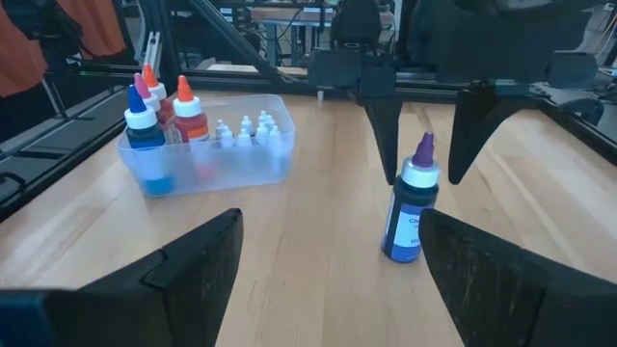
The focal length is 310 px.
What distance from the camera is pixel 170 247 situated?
7.6 centimetres

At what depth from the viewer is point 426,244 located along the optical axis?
0.105 metres

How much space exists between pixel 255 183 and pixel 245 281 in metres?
0.134

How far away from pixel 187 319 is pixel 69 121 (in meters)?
3.116

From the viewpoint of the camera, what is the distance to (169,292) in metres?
0.060

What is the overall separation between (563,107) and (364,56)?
529mm

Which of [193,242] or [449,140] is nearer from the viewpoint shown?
[193,242]

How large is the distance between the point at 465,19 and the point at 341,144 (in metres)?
0.309

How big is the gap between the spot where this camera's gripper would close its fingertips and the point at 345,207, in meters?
0.234

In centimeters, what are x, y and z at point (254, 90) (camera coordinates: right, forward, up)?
(-10.8, 62.9, 16.8)

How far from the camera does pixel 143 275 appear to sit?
6.2 cm

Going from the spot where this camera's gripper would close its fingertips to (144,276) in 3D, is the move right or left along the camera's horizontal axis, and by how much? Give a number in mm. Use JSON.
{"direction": "left", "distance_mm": 43}

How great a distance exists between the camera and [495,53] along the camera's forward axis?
5.86 inches

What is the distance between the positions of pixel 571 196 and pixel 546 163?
0.075 metres

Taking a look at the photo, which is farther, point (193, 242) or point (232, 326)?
point (232, 326)

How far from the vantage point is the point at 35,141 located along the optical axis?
2.154m

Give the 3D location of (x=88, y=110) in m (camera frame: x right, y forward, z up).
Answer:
(-1.933, 2.722, 0.555)

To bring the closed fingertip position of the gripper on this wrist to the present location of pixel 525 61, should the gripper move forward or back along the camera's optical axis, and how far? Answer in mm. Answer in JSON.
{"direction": "forward", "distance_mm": 41}

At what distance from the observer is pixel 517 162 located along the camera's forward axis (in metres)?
0.422

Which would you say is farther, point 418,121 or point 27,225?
point 418,121

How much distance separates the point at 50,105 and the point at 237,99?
269.6 centimetres

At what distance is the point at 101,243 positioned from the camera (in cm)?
29.1

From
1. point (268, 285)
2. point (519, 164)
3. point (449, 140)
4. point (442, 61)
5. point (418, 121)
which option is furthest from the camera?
point (418, 121)

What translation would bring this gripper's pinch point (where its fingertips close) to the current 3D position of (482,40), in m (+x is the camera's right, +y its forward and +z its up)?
(0.074, 0.039, 0.082)

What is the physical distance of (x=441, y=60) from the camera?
0.177 meters

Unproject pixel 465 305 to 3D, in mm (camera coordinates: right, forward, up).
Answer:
(42, 82, -35)

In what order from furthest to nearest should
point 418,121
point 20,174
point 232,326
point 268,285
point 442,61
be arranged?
1. point 418,121
2. point 20,174
3. point 268,285
4. point 232,326
5. point 442,61
